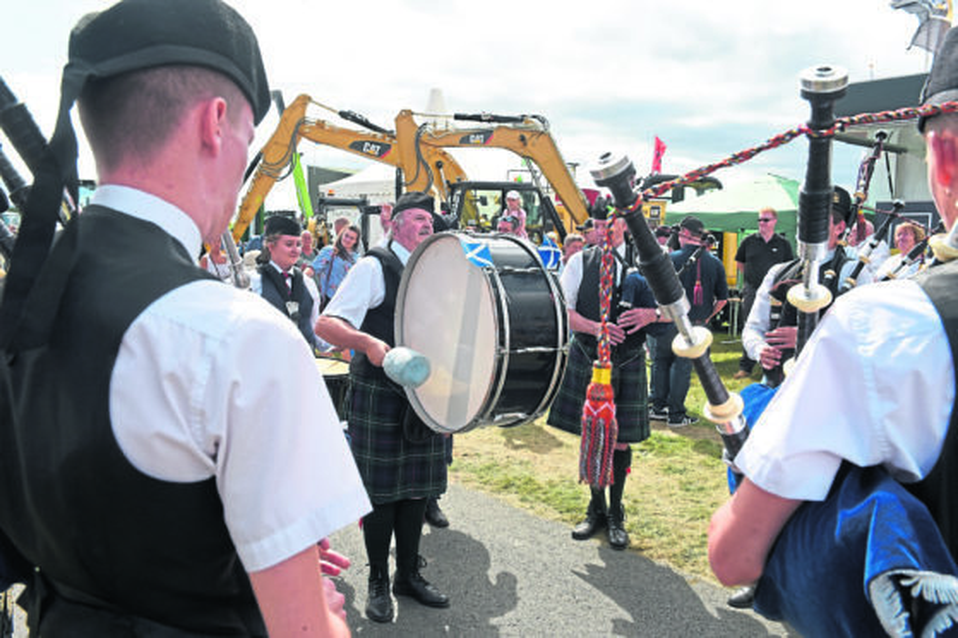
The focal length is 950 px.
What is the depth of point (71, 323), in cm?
184.2
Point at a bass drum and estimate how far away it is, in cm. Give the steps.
Location: (482, 331)
Edges: (465, 234), (497, 424)
Size in pixels = √((497 - 465)² + (424 - 234)²) = 193 px
True size ≈ 72.5 cm
Distance from the camera = focal length · true size / size in pixels = 950 · 72.5 / 193 = 356.9 cm
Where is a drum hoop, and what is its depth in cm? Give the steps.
Location: (400, 331)
Edges: (417, 247), (458, 433)
Size in pixels = √((458 - 417)² + (433 - 247)²) = 190 px
True size ≈ 75.1 cm
Distance from the camera = focal length · true size / size in pixels = 950 · 75.1 / 190 = 375.5 cm
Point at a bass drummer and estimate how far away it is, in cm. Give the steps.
Location: (388, 412)
Edges: (391, 618), (398, 199)
Size in pixels = √((398 - 391)² + (618 - 199)²) = 419 px
True size ≈ 170.8 cm
Distance from the camera = focal length · true size / size in pixels = 950 · 170.8 / 419 = 387.3 cm
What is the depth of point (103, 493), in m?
1.82
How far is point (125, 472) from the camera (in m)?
1.82
